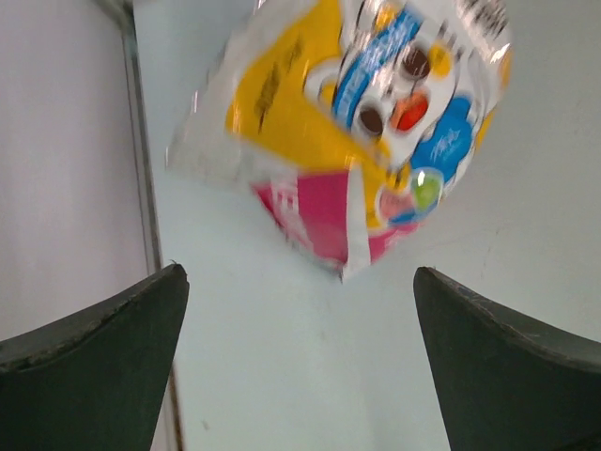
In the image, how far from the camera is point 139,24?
537 mm

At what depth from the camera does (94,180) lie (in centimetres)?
45.9

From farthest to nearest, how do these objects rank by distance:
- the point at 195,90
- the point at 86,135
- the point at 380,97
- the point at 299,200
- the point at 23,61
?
the point at 195,90 → the point at 86,135 → the point at 23,61 → the point at 299,200 → the point at 380,97

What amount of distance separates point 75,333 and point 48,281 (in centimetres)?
34.5

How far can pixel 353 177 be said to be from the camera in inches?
10.90

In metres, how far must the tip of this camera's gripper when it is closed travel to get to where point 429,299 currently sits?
0.048

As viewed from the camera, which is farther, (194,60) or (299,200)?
(194,60)

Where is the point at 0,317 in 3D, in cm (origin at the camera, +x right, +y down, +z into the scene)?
(-24.0, 7.3, 32.1)

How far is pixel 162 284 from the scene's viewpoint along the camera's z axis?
126 mm

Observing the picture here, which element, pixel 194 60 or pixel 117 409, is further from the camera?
pixel 194 60

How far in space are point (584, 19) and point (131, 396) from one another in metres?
0.532

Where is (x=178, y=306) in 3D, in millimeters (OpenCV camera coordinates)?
(-43, 29, 143)

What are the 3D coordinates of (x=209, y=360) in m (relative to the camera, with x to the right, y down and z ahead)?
(-0.100, 0.149, 0.446)

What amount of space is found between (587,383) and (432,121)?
24.6 centimetres

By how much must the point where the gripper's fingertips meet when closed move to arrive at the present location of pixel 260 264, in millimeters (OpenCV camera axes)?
(-42, 25, 301)

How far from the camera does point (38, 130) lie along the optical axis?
39.5 centimetres

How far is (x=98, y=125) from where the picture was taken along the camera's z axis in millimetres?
487

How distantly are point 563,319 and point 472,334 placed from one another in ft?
1.170

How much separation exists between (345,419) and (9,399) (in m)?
0.396

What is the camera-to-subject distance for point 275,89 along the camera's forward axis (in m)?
0.224

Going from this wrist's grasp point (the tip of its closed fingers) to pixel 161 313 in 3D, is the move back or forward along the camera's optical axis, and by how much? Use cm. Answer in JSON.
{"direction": "back", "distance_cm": 2.6}

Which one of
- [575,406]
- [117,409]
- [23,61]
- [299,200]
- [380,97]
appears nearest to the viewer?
[575,406]

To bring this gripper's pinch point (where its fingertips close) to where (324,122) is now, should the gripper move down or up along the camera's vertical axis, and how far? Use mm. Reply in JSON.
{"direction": "up", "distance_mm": 79}

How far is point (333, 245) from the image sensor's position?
1.155 ft

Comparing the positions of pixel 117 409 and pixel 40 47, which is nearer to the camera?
pixel 117 409

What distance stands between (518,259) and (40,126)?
19.37 inches

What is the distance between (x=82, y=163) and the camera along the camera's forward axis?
1.469 feet
